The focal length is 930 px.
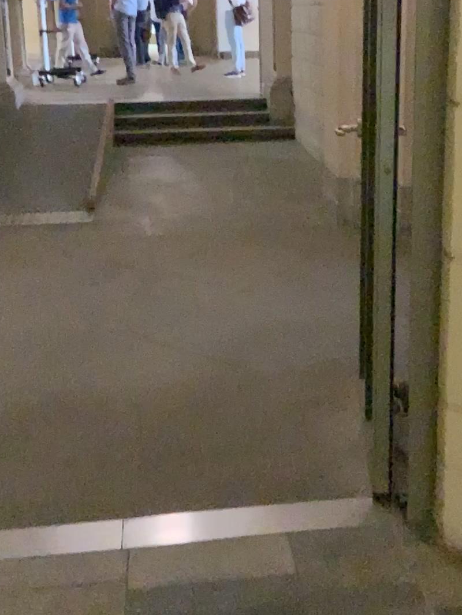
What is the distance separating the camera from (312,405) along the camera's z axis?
354 centimetres

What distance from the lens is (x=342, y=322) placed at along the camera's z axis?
4.42m

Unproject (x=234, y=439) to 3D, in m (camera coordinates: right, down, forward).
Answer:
(0.01, 0.46, 3.29)

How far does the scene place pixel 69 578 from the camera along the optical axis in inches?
100.0

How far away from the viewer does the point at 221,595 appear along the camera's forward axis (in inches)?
96.1

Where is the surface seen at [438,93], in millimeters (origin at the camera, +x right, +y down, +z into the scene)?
(537, -555, 2344)

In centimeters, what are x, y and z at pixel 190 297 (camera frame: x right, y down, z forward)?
(-20, -6, 480)

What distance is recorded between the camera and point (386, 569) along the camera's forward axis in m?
2.52

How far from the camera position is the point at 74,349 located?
4.16 m

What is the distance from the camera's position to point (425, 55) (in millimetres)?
2362

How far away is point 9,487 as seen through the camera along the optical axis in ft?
9.90

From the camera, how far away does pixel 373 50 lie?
123 inches
